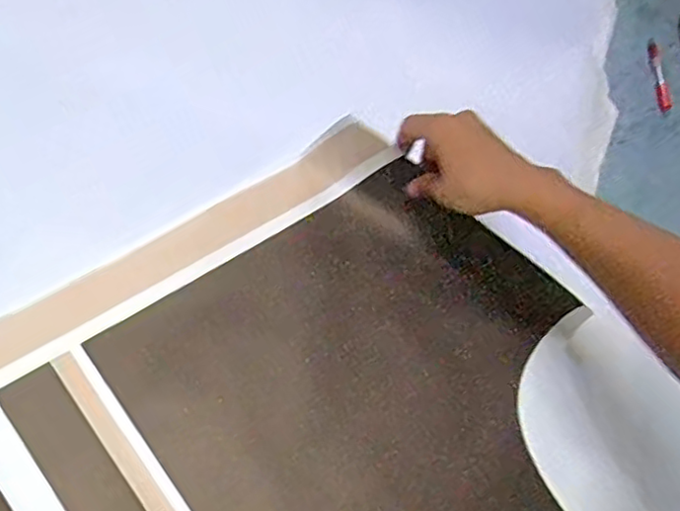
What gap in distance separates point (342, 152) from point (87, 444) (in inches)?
11.80

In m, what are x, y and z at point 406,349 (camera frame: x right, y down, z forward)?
(0.058, 0.081, 0.578)

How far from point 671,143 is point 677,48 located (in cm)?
21.1

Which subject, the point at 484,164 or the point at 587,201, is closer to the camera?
the point at 587,201

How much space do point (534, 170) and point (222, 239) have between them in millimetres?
261

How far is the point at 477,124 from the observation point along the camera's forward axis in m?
0.533

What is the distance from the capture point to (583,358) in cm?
59.4

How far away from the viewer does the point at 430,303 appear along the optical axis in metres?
0.583

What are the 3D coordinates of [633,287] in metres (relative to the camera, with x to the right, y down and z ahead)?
(0.199, 0.021, 0.443)

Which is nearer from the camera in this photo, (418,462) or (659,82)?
(418,462)

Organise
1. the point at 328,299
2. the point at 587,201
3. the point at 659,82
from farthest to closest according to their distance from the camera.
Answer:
the point at 659,82, the point at 328,299, the point at 587,201

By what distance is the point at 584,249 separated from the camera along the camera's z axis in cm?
46.3

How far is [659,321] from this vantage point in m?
0.440

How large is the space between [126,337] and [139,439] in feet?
0.258

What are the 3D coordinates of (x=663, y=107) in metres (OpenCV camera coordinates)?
(0.407, -0.186, 0.822)

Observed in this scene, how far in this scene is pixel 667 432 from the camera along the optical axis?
1.939ft

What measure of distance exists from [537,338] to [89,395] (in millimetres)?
369

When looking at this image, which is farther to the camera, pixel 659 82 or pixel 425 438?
pixel 659 82

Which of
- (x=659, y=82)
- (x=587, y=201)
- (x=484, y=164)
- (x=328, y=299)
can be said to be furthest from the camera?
(x=659, y=82)

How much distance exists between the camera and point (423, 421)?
1.855 ft

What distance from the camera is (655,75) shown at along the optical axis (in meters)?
0.851

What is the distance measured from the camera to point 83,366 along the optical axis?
51.0cm

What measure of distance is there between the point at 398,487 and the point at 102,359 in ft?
0.840
